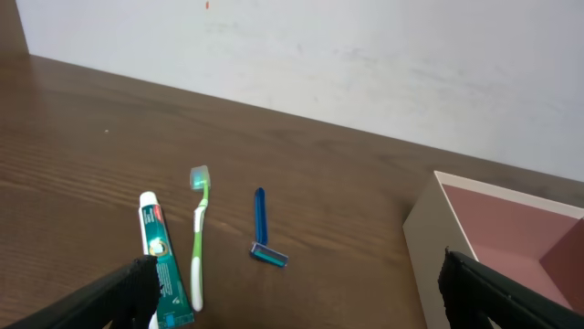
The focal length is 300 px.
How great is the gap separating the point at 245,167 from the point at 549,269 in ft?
1.347

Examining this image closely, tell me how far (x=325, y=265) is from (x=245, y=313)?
98 mm

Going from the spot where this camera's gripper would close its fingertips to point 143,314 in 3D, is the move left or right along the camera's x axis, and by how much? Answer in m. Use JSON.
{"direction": "left", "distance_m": 0.043}

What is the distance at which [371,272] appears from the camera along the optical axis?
1.037 feet

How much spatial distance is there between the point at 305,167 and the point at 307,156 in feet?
0.112

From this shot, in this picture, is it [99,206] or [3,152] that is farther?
[3,152]

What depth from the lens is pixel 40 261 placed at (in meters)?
0.249

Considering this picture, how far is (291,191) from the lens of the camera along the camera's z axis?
15.91 inches

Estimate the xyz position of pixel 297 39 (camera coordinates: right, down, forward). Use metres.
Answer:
(0.004, -0.228, 0.540)

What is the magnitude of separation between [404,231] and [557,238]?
182mm

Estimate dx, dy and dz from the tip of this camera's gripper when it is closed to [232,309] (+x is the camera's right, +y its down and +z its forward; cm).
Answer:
(-5.2, 8.9, 15.5)

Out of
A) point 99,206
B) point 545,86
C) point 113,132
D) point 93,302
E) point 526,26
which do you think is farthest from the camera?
point 545,86

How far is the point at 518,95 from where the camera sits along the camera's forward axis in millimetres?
563

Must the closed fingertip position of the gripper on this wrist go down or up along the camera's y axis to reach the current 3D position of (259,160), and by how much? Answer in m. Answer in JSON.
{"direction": "up", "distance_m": 0.041}

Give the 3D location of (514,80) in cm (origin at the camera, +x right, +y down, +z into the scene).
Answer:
(41.1, -15.7, 54.9)

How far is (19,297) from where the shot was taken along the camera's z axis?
223mm

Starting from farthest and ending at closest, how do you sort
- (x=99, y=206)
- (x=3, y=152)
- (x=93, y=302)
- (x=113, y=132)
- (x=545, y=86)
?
(x=545, y=86), (x=113, y=132), (x=3, y=152), (x=99, y=206), (x=93, y=302)

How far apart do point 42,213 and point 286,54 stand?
43.6 centimetres

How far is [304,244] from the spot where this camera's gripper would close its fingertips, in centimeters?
24.1

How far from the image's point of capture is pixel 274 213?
0.361 meters

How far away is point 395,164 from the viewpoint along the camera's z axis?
1.749 feet

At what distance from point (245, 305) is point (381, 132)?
473mm

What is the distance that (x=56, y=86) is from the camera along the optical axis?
0.507m

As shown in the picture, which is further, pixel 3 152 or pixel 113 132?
pixel 113 132

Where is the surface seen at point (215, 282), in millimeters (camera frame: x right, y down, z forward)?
(-72, 107, 268)

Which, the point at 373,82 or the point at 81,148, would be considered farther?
the point at 373,82

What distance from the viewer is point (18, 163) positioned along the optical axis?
0.338 m
